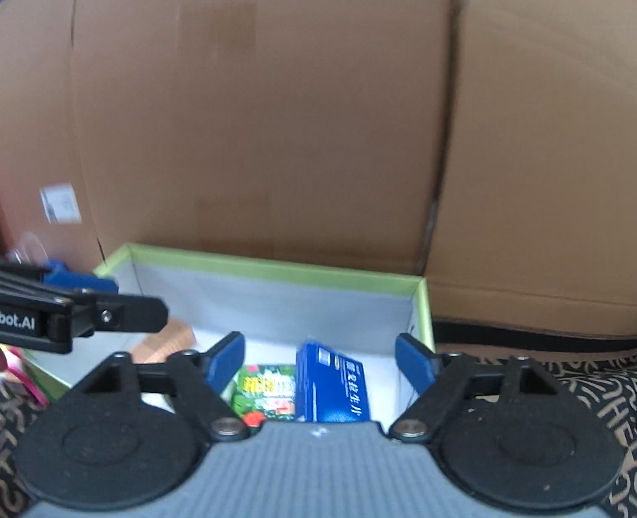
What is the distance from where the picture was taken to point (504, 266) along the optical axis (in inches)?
10.16

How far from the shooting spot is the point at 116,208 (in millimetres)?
264

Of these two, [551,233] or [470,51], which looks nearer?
[470,51]

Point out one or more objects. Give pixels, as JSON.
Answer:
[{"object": "blue medicine box", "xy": [333, 385]}, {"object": "patterned black mat", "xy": [602, 387]}]

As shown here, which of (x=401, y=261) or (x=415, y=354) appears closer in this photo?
(x=415, y=354)

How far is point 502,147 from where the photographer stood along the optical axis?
0.209 metres

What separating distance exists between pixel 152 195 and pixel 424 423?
281mm

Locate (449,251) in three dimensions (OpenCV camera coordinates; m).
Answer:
(0.116, -0.008, 0.258)

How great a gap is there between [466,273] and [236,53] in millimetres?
272

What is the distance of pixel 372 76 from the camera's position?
0.651 feet

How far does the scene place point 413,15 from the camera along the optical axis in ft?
0.559

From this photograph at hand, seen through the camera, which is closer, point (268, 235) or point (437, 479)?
point (437, 479)

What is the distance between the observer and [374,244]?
263 mm

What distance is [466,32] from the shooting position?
0.170 meters

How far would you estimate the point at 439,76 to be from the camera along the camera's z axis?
19.1cm

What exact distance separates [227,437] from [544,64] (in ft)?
1.013

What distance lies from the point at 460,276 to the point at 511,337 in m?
0.105

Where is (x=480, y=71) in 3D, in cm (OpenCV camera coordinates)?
(12.3, -14.6, 18.4)
